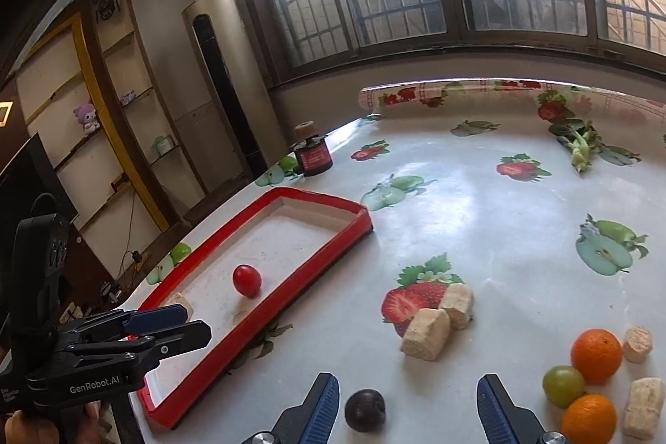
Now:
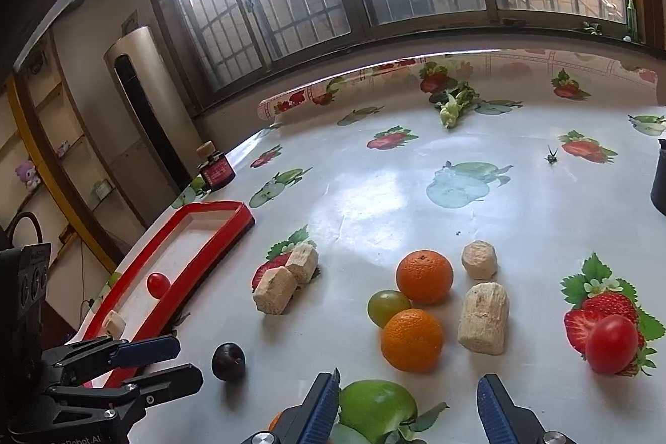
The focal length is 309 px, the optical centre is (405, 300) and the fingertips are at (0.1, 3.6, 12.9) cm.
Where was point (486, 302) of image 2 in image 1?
[655, 398]
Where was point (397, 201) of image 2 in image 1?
[547, 251]
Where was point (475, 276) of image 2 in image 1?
[631, 359]
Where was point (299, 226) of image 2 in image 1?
[437, 252]
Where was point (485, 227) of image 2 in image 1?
[634, 304]
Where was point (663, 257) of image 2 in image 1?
out of view
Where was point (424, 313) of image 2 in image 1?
[610, 403]
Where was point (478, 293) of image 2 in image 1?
[650, 388]
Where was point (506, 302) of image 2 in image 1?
[664, 397]
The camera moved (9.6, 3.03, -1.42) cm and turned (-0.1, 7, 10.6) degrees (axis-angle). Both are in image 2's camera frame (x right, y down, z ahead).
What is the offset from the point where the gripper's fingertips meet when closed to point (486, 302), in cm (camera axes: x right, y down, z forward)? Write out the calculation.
Same point in image 1: (655, 398)
Lens distortion: too large to triangulate
Depth ≈ 16.4 cm
Right of the camera = (x - centre x) · depth / focal length = (486 - 405) · 16.4 / 309 = 4.3 cm
Down from the camera = (y - centre y) · depth / focal length = (302 - 300) · 16.4 / 309 = 0.1 cm
Offset = (right, down, depth) - fingertips = (4.3, 0.1, 16.4) - (0.1, 3.6, 12.9) = (4.2, -3.5, 3.5) cm
Between the fingers? no
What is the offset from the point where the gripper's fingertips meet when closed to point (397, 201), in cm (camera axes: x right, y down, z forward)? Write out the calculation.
Same point in image 1: (547, 251)
Lens distortion: too large to triangulate
Depth ≈ 29.0 cm
Right of the camera ≈ -0.8 cm
Down from the camera ≈ -9.6 cm
Offset = (right, down, depth) - fingertips = (-0.8, -9.6, 29.0) - (0.1, 3.6, 12.9) = (-0.9, -13.2, 16.1) cm
Between the fingers? no
